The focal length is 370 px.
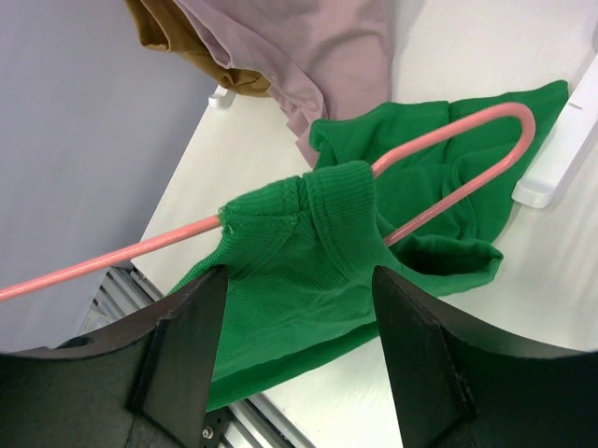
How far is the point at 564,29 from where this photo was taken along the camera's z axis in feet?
1.193

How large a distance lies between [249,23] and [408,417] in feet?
1.431

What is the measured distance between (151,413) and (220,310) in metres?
0.064

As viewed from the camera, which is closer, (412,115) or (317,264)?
(317,264)

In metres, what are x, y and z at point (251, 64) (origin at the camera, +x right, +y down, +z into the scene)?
(-0.059, -0.191, 0.425)

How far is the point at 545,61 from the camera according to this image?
1.200 feet

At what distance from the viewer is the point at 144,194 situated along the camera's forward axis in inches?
27.54

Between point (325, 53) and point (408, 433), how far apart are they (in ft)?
1.455

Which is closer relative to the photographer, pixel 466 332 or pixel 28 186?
pixel 466 332

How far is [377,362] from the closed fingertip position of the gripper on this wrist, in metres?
0.270

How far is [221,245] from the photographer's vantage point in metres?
0.134

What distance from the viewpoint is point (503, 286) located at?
33.4cm

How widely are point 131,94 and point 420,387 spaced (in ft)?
2.185

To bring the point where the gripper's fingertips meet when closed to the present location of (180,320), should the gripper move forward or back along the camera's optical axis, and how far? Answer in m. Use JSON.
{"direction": "back", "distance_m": 0.054}

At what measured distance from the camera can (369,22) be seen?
0.429 metres

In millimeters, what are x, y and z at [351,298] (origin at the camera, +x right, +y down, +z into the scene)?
(26, 36, 190)

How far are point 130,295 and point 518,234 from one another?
0.606m

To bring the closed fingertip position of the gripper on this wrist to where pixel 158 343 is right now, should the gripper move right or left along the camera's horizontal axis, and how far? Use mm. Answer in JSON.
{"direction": "left", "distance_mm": 30}

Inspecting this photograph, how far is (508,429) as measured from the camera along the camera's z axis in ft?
0.193

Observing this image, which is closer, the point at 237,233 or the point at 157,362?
the point at 157,362

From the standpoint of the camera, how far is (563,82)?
13.58 inches

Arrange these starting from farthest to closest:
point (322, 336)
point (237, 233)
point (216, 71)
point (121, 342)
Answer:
point (216, 71), point (322, 336), point (237, 233), point (121, 342)

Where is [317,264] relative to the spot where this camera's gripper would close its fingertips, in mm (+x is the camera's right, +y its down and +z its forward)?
(8, -4, 4)

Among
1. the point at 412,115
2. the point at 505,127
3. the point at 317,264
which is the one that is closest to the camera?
the point at 317,264

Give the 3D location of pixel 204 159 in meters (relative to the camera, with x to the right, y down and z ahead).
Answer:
(-0.171, -0.120, 0.635)

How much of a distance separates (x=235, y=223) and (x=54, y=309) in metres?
0.702

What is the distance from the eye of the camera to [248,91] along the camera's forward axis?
0.601 meters
